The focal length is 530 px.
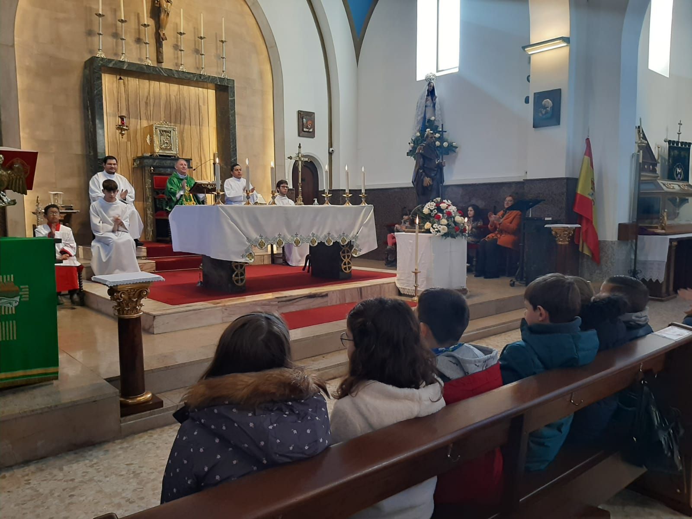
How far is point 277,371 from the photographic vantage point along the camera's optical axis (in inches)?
52.9

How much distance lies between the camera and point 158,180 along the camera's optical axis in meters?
8.51

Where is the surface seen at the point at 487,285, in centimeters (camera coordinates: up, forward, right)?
(-36, 716, 192)

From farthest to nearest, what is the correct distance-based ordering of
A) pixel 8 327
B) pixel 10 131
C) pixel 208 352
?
1. pixel 10 131
2. pixel 208 352
3. pixel 8 327

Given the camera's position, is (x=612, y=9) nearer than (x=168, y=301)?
No

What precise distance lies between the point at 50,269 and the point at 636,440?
319 cm

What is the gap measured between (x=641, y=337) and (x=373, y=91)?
29.8ft

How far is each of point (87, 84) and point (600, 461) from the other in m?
8.30

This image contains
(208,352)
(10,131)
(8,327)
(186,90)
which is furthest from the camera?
(186,90)

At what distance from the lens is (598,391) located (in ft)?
6.61

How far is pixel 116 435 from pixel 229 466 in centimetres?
210

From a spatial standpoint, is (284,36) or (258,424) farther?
(284,36)

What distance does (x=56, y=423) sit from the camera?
9.39 feet

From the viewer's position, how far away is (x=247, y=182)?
17.9ft

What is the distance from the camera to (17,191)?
3.22 m

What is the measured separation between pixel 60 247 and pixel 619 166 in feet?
24.3

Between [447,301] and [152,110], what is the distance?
8.25 meters

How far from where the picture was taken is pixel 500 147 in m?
8.63

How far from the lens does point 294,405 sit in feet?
4.38

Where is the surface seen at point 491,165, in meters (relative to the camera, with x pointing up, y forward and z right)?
(1.56, 8.77, 2.42)

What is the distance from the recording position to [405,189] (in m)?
10.1

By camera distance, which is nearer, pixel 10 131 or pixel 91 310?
pixel 91 310

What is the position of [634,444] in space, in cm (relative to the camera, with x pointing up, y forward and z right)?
(-80, 229, 126)
